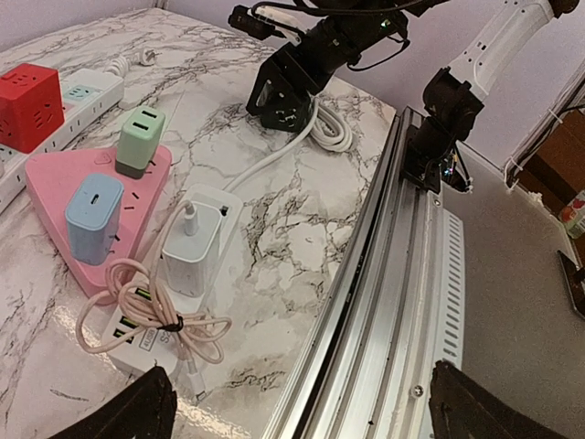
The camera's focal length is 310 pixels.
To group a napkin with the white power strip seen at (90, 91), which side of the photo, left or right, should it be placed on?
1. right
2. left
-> 2
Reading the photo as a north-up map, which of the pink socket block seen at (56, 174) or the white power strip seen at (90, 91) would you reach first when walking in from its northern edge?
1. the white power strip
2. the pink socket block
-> 1
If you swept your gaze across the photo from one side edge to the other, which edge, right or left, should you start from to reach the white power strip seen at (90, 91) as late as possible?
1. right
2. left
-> 1
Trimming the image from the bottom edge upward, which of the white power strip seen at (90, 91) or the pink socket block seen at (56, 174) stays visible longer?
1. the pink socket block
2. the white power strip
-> 2
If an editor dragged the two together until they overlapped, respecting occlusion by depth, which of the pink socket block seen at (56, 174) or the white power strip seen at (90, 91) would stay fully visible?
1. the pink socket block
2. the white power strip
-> 1
